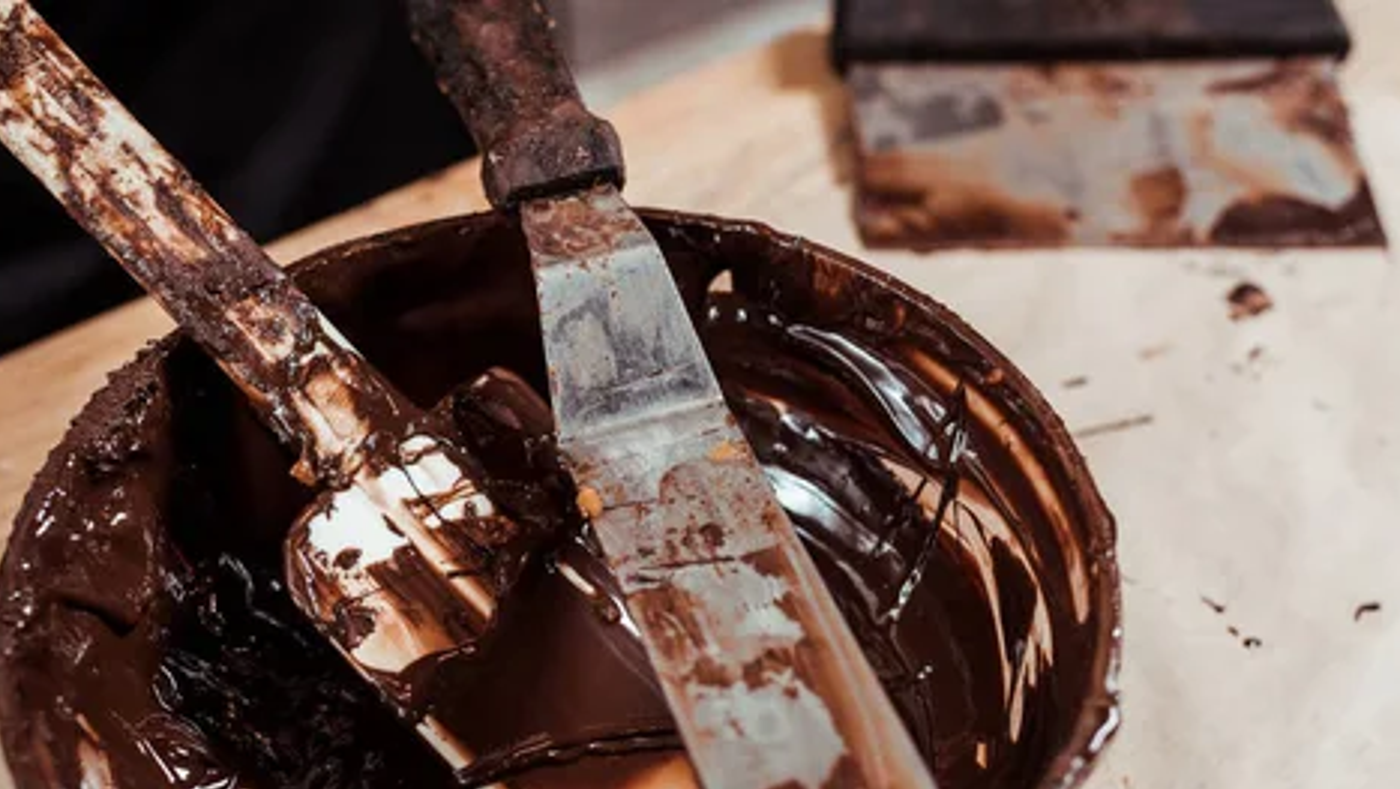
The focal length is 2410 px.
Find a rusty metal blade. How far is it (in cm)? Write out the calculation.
Pixel: (1107, 154)
Edge pixels: (861, 148), (1359, 160)
Size in the image = sqrt((1359 - 861)^2 + (160 - 148)^2) = 498 px
Actual size: about 14.7 cm
Distance from the camera = focal length * actual size / size in the image = 2410 * 14.7 / 498 = 71.1 cm
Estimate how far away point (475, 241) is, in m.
0.546
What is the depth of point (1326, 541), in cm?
62.1
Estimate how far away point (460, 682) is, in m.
0.537
